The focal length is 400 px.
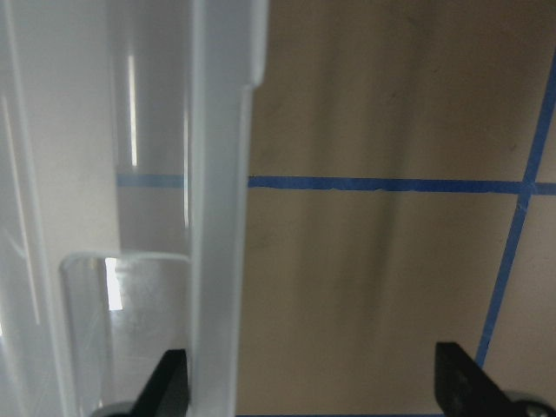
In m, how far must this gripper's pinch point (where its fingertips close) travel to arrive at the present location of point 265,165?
0.166

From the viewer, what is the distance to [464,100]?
0.937 ft

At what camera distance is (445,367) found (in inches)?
5.37

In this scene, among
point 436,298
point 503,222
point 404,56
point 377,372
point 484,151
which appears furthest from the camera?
point 377,372

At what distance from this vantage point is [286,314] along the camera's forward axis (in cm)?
34.7

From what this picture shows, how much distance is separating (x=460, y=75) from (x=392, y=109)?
0.051m

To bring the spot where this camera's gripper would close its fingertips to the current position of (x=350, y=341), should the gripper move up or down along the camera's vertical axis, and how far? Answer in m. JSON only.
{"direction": "down", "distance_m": 0.061}

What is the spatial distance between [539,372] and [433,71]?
304 mm

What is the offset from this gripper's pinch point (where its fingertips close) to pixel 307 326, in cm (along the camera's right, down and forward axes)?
(1.2, 4.5, 19.1)

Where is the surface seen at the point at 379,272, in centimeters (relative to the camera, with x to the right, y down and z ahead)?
(8.2, 5.3, 33.4)

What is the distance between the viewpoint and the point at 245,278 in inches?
13.06

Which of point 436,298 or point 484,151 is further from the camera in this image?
point 436,298

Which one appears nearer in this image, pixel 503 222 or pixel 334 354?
pixel 503 222

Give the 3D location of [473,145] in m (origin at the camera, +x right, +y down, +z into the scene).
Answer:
(0.142, -0.047, 0.298)

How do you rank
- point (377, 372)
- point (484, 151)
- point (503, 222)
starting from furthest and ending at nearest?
point (377, 372) → point (503, 222) → point (484, 151)

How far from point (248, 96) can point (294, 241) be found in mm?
116

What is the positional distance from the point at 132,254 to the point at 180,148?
0.091 m

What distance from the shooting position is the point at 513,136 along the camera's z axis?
296 millimetres

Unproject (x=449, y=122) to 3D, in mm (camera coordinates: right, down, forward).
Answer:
(122, -62, 291)

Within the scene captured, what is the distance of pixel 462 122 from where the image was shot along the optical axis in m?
0.291

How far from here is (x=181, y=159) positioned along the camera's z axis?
29.0cm

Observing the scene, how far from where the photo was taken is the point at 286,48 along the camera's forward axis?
0.884ft

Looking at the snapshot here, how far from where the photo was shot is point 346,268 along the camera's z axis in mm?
332

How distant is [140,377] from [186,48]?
0.264m

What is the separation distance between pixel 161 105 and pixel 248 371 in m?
0.242

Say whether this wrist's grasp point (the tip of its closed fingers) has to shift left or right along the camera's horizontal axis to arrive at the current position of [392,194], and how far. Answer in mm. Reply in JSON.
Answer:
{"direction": "right", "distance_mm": 74}

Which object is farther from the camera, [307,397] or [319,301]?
[307,397]
